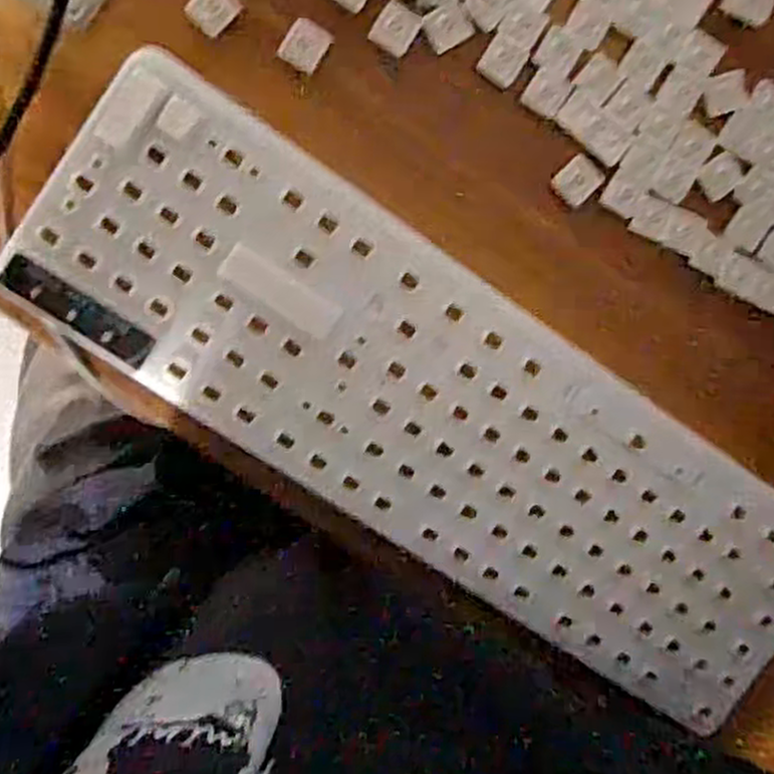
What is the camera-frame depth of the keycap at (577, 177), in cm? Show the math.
Opposite edges: (595, 163), (559, 199)
Real span parallel to the image plane ≈ 2.4 cm
Apparent span = √((595 - 559)² + (199 - 163)²) = 51 px
Focal length ≈ 780 px
Distance = focal length × real span / apparent span = 780 × 2.4 / 51 = 36.7 cm
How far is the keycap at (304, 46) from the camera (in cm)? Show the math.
Opposite edges: (319, 25), (290, 68)
Real span parallel to the image plane ≈ 2.3 cm
Apparent span = √((319 - 290)² + (68 - 25)²) = 52 px
Distance = focal length × real span / apparent span = 780 × 2.3 / 52 = 34.5 cm
